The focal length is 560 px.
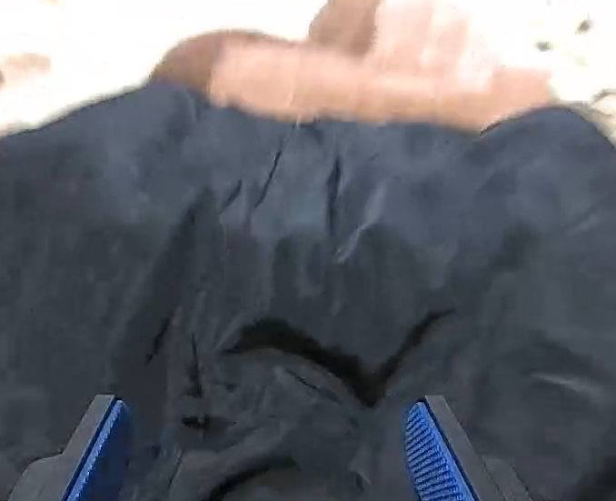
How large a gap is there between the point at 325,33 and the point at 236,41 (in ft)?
0.250

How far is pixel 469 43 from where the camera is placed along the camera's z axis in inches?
16.85

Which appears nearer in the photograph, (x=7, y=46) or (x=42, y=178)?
(x=42, y=178)

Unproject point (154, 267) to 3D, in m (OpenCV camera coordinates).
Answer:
(-0.062, 0.007, 0.223)

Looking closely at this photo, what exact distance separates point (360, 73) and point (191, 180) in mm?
211

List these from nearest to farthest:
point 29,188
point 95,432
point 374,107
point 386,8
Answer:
point 95,432, point 29,188, point 374,107, point 386,8

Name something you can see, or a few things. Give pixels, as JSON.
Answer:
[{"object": "jacket", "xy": [360, 275]}]

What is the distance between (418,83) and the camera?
1.284 feet

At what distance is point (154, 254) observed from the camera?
22.5cm

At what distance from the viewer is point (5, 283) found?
23.9 cm

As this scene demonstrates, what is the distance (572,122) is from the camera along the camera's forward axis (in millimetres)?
247

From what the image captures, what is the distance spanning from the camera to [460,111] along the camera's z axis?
36.6 cm

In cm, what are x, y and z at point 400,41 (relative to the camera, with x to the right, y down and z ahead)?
(7.8, -17.2, 43.4)

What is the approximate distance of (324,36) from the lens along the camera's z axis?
1.471 feet

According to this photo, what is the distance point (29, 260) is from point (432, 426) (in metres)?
0.208

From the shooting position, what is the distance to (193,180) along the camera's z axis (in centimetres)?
24.5

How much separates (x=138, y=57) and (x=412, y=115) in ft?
0.843

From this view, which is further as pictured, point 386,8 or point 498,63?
point 386,8
